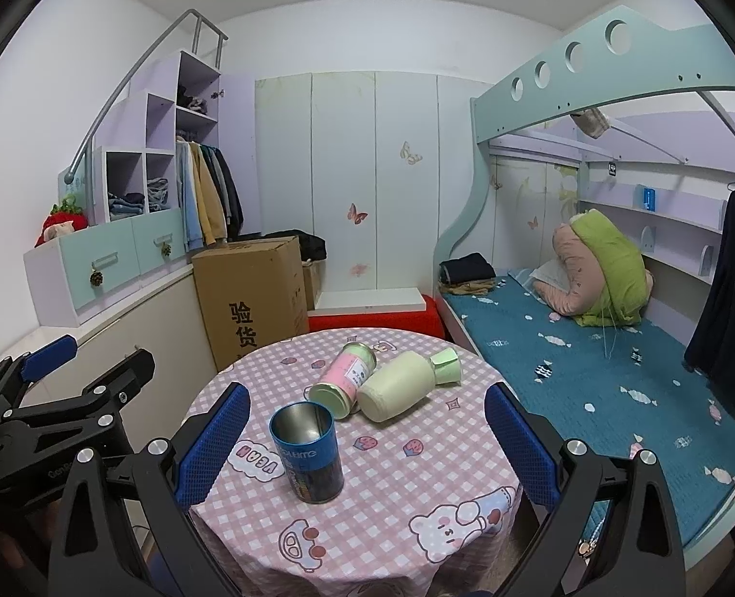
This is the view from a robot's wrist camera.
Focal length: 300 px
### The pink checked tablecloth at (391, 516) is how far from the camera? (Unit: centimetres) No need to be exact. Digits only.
26

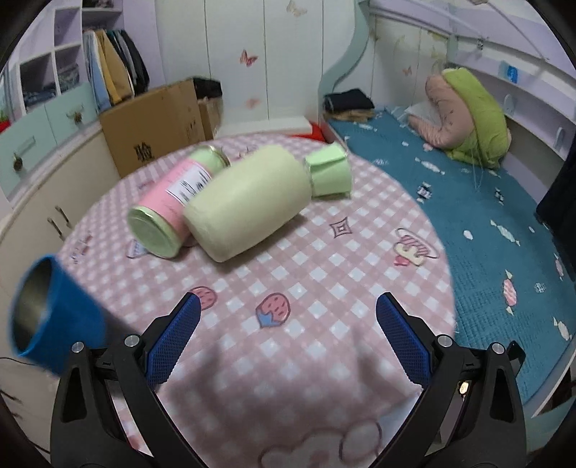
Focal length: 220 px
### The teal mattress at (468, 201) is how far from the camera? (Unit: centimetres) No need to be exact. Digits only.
69

